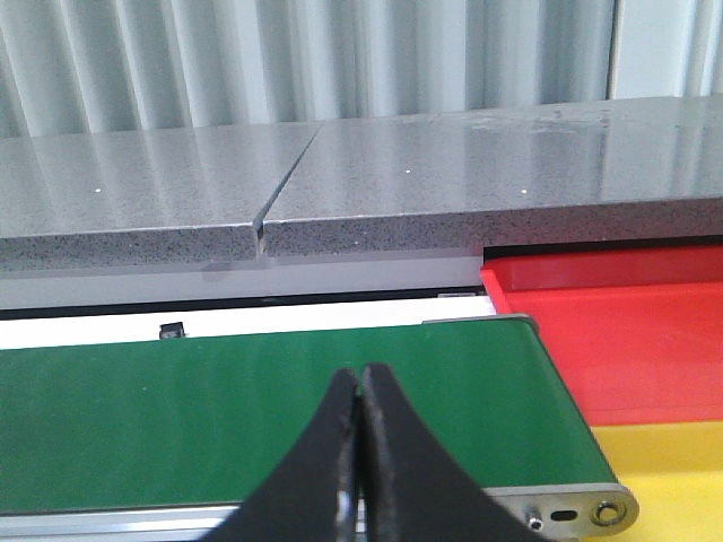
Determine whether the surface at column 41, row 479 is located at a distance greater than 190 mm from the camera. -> Yep
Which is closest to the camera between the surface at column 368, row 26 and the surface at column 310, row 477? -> The surface at column 310, row 477
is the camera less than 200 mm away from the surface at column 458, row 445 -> Nope
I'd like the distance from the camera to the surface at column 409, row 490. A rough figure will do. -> 70 mm
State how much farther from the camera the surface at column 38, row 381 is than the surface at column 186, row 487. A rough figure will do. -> 92 mm
